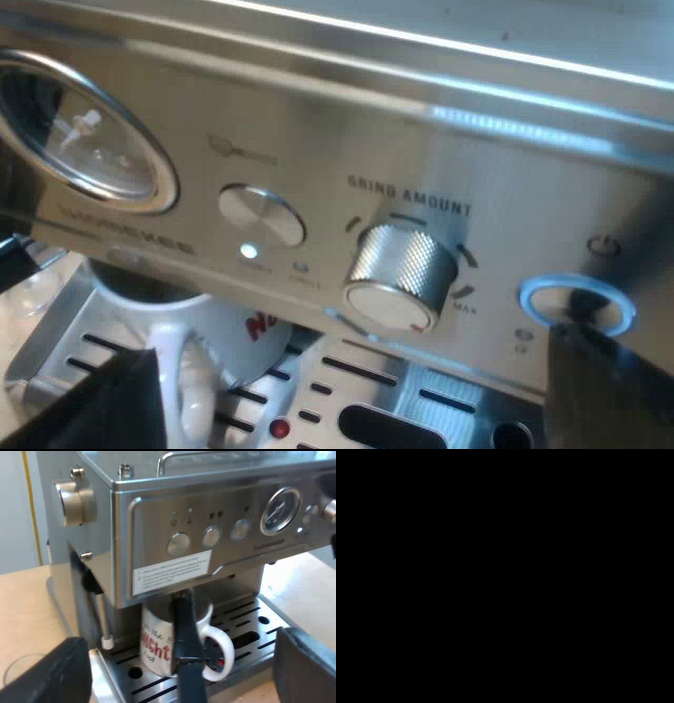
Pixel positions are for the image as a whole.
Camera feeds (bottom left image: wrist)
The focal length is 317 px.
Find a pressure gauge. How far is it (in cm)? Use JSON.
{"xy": [281, 510], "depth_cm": 27.8}
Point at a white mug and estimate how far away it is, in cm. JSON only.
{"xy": [157, 642], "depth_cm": 36.1}
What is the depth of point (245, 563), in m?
0.293
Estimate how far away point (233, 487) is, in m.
0.227
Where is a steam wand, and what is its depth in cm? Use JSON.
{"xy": [102, 614], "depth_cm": 36.2}
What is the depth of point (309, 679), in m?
0.094
